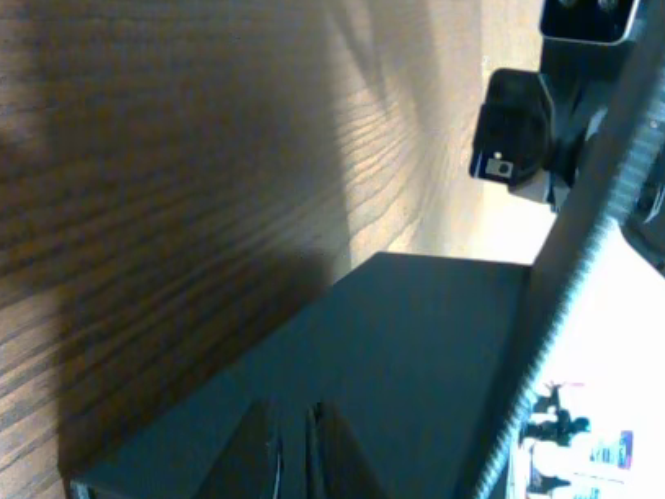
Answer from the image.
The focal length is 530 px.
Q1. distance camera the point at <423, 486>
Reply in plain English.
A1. The point at <423, 486> sits 4.6 inches from the camera.

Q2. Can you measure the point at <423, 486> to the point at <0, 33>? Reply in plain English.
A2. Measured in 3D, the distance from the point at <423, 486> to the point at <0, 33> is 5.1 inches.

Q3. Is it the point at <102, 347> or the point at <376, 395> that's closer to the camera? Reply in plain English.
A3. Measured from the camera, the closer of the point at <102, 347> and the point at <376, 395> is the point at <102, 347>.

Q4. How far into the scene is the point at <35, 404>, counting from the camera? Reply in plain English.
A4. The scene depth at the point at <35, 404> is 4.4 inches.

